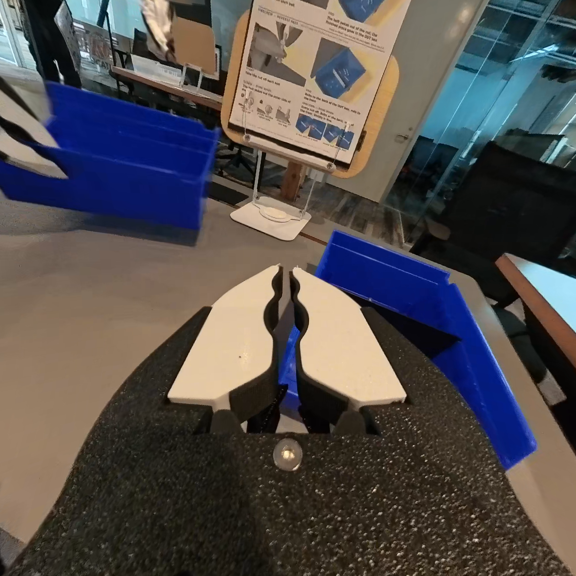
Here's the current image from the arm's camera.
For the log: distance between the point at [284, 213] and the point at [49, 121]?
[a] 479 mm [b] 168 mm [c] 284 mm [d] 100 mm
a

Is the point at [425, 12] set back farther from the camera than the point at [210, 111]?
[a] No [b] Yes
b

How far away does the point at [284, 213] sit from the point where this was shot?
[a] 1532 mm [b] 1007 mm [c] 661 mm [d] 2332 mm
c

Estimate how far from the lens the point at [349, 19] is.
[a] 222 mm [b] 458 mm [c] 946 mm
b

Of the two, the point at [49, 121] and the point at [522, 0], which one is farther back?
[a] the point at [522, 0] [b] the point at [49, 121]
a

